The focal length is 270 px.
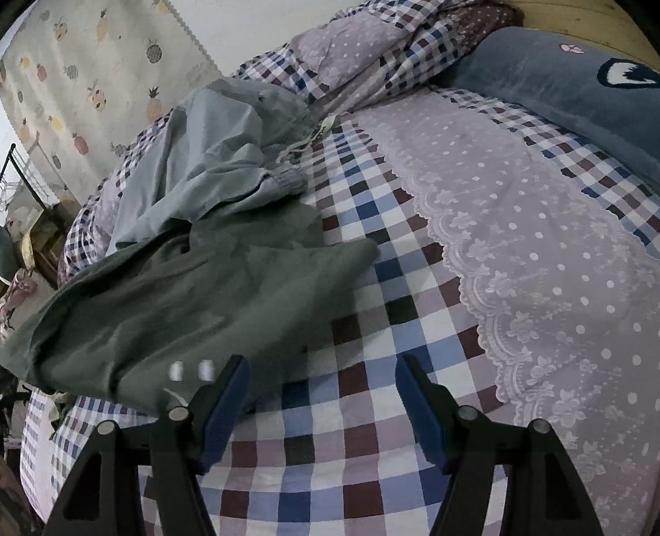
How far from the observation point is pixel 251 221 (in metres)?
0.34

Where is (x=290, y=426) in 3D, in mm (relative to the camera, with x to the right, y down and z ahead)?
(-30, 123, 185)

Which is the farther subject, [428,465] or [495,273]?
[495,273]

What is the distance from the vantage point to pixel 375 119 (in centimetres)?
52.3

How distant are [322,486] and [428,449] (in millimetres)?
120

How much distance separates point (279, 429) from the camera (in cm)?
18.5

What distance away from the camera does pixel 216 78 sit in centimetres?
83.0

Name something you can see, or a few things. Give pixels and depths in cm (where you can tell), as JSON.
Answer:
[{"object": "checked bed", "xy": [373, 446], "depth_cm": 15.4}, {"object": "dark green garment", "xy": [174, 300]}]

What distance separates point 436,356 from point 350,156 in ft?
1.15

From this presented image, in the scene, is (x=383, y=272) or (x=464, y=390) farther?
(x=383, y=272)

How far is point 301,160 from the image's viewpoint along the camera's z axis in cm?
50.7

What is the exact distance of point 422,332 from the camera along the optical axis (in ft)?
0.65

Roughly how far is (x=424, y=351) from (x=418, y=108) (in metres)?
0.54

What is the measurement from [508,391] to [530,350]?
3.6 centimetres

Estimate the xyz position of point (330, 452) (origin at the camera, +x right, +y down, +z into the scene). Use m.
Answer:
(0.001, 0.131, 0.161)

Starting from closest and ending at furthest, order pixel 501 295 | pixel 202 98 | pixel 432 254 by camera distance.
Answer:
pixel 501 295, pixel 432 254, pixel 202 98

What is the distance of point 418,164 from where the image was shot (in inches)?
13.28

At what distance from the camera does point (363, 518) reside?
0.11m
